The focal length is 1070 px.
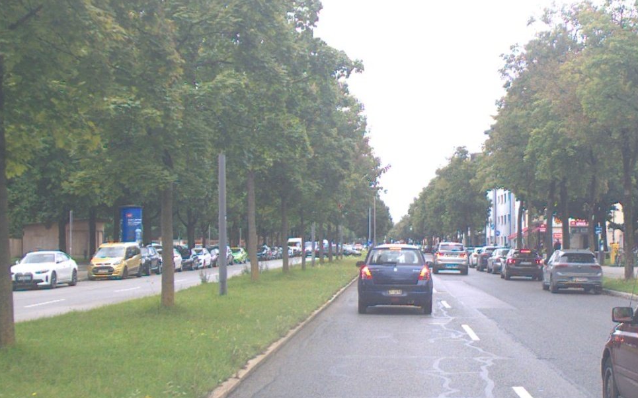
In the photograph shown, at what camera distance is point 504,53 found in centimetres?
5539

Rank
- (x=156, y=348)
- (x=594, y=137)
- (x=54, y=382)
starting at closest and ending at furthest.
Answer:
(x=54, y=382) < (x=156, y=348) < (x=594, y=137)

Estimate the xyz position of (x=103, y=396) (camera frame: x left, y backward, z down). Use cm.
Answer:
(182, -921, 160)

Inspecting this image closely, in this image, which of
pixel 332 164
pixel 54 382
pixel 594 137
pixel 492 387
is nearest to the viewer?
pixel 54 382

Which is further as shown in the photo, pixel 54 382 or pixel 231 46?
pixel 231 46

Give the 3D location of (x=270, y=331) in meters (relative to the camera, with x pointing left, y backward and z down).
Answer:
(0.72, -16.05, 1.89)

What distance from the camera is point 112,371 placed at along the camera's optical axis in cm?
1087

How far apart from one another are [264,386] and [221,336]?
3439 mm

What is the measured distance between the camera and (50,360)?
11.4 meters

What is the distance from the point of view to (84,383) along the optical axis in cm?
1002

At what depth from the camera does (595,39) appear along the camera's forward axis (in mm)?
29541

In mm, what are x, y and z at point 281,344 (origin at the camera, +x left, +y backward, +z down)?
(532, -15215, 1980)

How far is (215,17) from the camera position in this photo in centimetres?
1814

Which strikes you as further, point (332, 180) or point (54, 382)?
point (332, 180)

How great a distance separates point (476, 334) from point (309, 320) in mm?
3553

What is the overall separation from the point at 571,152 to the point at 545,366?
2995 cm

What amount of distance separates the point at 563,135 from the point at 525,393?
33269mm

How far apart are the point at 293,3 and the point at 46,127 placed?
10.1 metres

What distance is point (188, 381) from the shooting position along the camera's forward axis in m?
10.1

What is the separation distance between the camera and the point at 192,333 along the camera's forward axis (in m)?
15.4

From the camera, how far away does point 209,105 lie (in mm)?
17743

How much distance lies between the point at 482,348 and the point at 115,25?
8.04m

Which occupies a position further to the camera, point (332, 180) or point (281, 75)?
point (332, 180)
